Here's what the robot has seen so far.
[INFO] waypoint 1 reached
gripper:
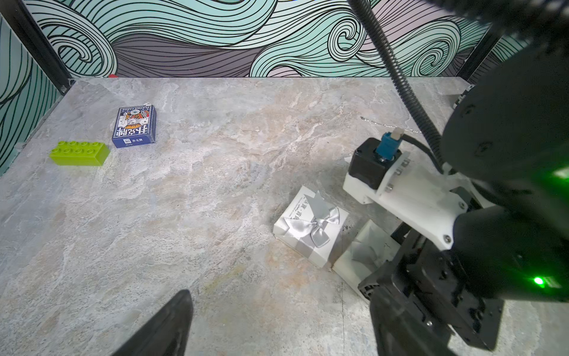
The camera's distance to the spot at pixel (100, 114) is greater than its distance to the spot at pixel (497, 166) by 0.307 metres.
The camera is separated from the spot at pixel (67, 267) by 0.233 metres.
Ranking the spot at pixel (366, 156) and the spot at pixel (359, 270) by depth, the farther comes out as the spot at pixel (359, 270).
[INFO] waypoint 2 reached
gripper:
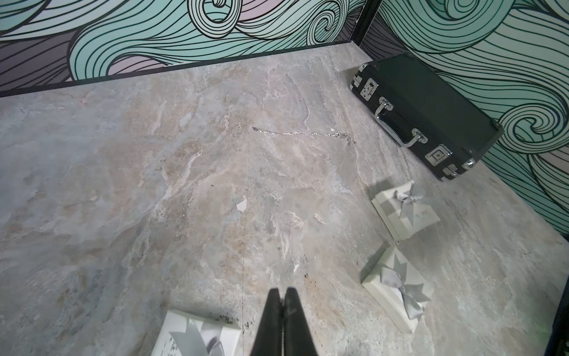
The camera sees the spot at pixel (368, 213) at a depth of 0.338 metres.
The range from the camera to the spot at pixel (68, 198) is 0.251 metres.
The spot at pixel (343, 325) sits 0.251 metres from the camera.
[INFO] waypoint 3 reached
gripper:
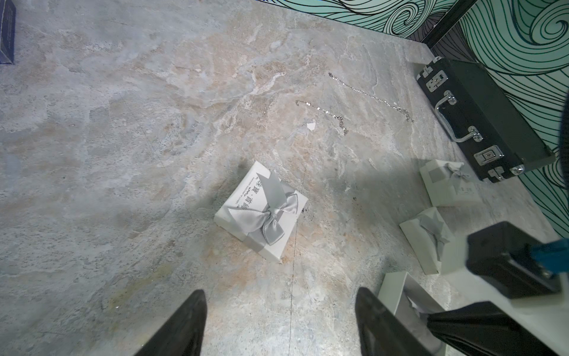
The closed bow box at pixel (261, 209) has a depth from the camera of 0.205 metres.
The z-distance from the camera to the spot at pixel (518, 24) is 0.515 metres.
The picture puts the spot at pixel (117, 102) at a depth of 0.238 metres.
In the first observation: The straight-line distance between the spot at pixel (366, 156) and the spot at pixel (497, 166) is 0.089 metres.
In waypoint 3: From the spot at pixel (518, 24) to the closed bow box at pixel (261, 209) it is 0.813 metres.
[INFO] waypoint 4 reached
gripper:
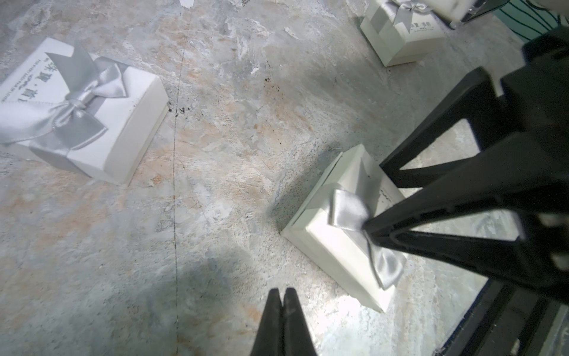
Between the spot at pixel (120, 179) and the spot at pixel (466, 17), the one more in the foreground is the spot at pixel (120, 179).
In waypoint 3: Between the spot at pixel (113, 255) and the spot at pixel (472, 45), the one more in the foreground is the spot at pixel (113, 255).
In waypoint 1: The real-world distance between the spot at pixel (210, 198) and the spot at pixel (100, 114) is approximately 0.303 metres.
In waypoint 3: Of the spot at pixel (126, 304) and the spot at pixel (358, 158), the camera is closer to the spot at pixel (126, 304).
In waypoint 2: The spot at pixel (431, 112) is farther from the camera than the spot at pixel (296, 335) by 0.341 metres.
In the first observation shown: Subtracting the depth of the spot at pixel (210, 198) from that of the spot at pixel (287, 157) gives 0.062 metres.
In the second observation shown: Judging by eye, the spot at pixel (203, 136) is 0.337 metres from the camera.
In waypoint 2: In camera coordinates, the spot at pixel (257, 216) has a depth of 0.293 metres.
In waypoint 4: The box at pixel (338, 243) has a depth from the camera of 0.121 metres.
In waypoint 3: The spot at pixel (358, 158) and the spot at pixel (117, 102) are 0.343 metres apart.
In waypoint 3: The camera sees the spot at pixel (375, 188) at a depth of 0.320 metres.
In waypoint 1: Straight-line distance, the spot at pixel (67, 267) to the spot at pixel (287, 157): 0.321 metres.
